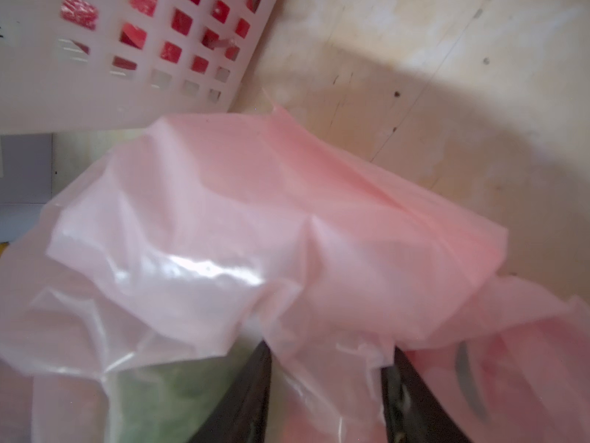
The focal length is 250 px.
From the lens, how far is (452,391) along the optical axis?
0.272 feet

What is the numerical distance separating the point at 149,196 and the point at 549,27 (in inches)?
4.72

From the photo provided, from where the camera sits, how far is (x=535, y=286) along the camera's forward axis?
0.071 metres

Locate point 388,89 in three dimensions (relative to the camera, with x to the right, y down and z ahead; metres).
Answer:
(0.037, -0.048, 0.094)

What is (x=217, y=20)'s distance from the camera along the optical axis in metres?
0.103

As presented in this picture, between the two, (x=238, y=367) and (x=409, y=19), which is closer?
(x=409, y=19)

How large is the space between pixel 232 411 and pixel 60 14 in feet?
0.350

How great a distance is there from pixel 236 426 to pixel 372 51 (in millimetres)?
123

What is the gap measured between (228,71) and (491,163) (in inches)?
4.59

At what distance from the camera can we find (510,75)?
0.237 feet

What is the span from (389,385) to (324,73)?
0.117m

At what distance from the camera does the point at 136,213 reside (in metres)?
0.062

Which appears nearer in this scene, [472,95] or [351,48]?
[472,95]

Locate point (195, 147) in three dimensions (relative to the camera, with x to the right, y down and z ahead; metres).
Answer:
(-0.024, -0.017, 0.065)

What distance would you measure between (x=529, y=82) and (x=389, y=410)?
0.108m

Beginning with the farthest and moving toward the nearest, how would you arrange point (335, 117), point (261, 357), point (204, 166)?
point (335, 117) > point (261, 357) > point (204, 166)

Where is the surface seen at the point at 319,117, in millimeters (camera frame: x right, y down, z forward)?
(12, -44, 111)

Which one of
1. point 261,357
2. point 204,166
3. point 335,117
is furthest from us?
point 335,117

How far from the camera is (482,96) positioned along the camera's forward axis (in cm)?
7.7

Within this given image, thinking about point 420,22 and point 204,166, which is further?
point 420,22

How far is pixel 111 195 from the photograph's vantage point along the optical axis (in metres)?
0.065

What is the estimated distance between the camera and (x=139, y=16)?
0.082 meters

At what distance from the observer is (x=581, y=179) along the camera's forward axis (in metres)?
0.064
